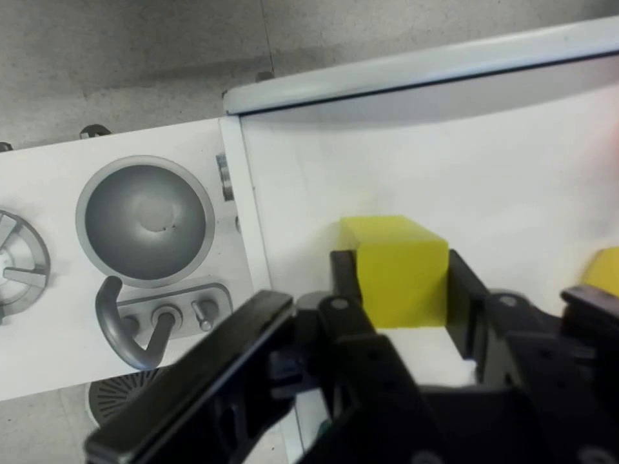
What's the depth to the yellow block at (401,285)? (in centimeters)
15.8cm
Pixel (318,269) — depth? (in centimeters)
22.5cm
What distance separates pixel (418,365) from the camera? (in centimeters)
24.8cm
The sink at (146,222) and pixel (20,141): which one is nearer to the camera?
The sink at (146,222)
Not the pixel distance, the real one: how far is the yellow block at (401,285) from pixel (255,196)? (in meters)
0.085m
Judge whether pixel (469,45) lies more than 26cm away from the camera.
No
